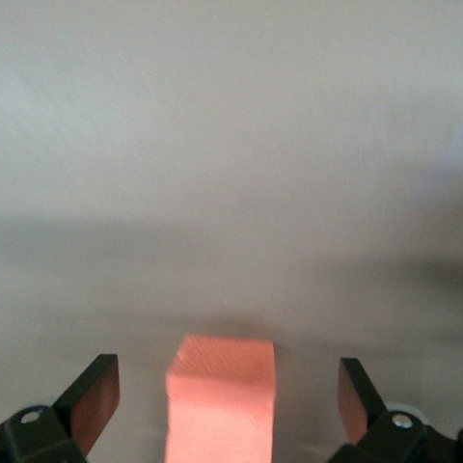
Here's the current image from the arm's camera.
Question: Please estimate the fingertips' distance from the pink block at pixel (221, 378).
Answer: 43 mm.

